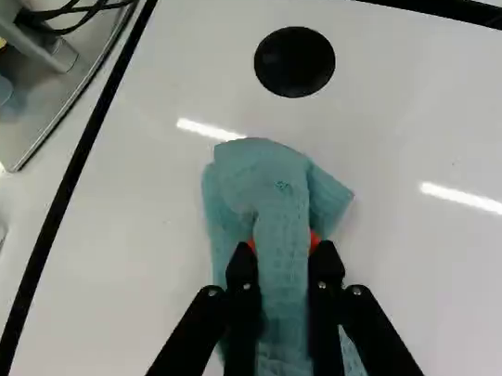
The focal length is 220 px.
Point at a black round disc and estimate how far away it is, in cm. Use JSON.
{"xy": [295, 58], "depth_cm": 24.2}
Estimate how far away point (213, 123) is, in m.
0.233
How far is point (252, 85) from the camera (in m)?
0.240
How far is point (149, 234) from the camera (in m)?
0.215
